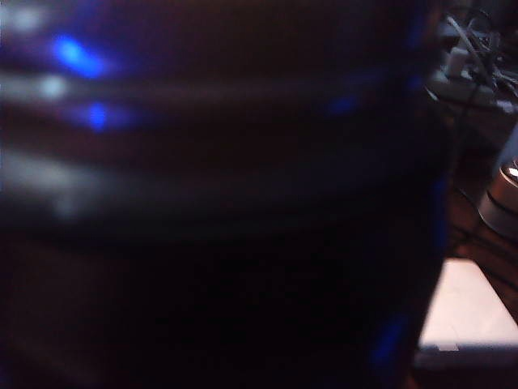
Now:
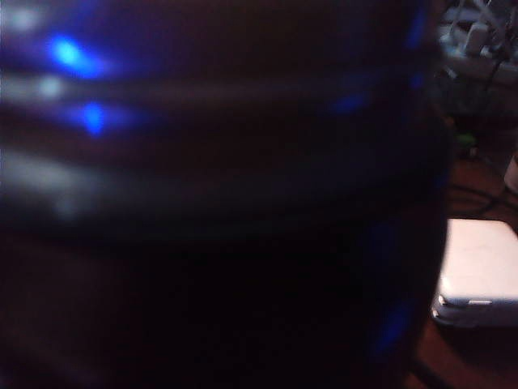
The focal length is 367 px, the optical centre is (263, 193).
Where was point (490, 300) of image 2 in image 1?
[458, 345]
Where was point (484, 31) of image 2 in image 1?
[464, 54]
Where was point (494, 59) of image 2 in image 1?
[473, 82]
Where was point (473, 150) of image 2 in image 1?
[450, 180]
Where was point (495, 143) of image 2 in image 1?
[471, 172]
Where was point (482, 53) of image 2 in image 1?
[462, 75]
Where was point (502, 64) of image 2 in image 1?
[480, 87]
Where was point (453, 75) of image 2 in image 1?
[434, 98]
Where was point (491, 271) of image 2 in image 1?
[460, 315]
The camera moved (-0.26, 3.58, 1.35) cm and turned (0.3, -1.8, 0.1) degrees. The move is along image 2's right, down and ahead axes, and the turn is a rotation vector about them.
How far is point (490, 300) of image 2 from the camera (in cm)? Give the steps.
Same point in image 1: (458, 345)
Lens distortion: small
Corrected for the turn = (458, 345) rotated by (-0.3, 1.8, -0.1) degrees = (474, 350)
Shift in y = 350 - 300 = 50 px
Pixels from centre = 350 - 193 = 157 px
Depth = (focal length * move down - pixels from centre * move ahead) / shift = (367 * 3.58 - 157 * 1.35) / 50 = (1313.86 - 211.95) / 50 = 1101.91 / 50 = 22.0 cm
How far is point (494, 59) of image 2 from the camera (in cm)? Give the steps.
Same point in image 1: (473, 82)
Lens distortion: small
Corrected for the turn = (473, 82) rotated by (-0.3, 1.8, -0.1) degrees = (488, 82)
Shift in y = 82 - 59 = 23 px
Pixels from centre = 82 - 193 = -111 px
Depth = (focal length * move down - pixels from centre * move ahead) / shift = (367 * 3.58 - (-111) * 1.35) / 23 = (1313.86 - (-149.85)) / 23 = 1463.71 / 23 = 63.6 cm
